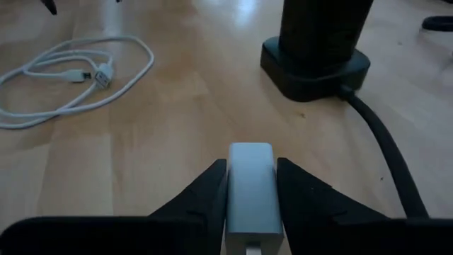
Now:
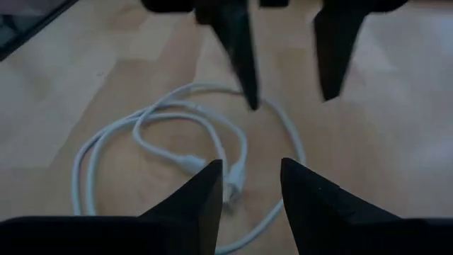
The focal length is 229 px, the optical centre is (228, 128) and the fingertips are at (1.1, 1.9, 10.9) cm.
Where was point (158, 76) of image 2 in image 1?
[41, 44]
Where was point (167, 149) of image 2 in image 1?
[52, 72]
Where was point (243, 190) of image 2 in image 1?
[113, 78]
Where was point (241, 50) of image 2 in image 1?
out of view
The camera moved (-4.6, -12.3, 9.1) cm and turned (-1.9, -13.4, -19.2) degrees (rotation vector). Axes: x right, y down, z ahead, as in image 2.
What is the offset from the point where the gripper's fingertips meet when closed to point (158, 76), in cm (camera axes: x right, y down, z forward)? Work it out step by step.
Same point in image 1: (41, 44)
Lens distortion: small
Corrected for the turn = (41, 44) rotated by (1.9, 13.4, 19.2) degrees = (147, 4)
Shift in y = 4 - 76 = -72 px
Pixels from centre = 4 - 128 = -124 px
Depth = (focal length × move down - pixels from centre × move ahead) / shift = (229 × (-12.3) - (-124) × 9.1) / (-72) = (-2816.7 - (-1128.4)) / (-72) = -1688.3 / (-72) = 23.4 cm
Right of the camera = (x - centre x) × depth / focal length = (158 - 228) × 23.4 / 229 = -7.2 cm
Down from the camera = (y - centre y) × depth / focal length = (76 - 128) × 23.4 / 229 = -5.3 cm
Offset = (right, down, depth) - fingertips = (-7.2, -5.3, 23.4) - (1.1, 1.9, 10.9) = (-8.3, -7.2, 12.5) cm
If I closed now, would that point be between the fingertips? no
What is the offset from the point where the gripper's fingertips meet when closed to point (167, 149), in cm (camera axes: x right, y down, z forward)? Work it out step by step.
Same point in image 1: (52, 72)
Lens distortion: small
Corrected for the turn = (52, 72) rotated by (1.9, 13.4, 19.2) degrees = (148, 31)
Shift in y = 31 - 149 = -118 px
Pixels from centre = 31 - 128 = -97 px
Depth = (focal length × move down - pixels from centre × move ahead) / shift = (229 × (-12.3) - (-97) × 9.1) / (-118) = (-2816.7 - (-882.7)) / (-118) = -1934 / (-118) = 16.4 cm
Right of the camera = (x - centre x) × depth / focal length = (167 - 228) × 16.4 / 229 = -4.4 cm
Down from the camera = (y - centre y) × depth / focal length = (149 - 128) × 16.4 / 229 = 1.5 cm
Offset = (right, down, depth) - fingertips = (-4.4, 1.5, 16.4) - (1.1, 1.9, 10.9) = (-5.5, -0.4, 5.5) cm
If I closed now, would that point be between the fingertips? no
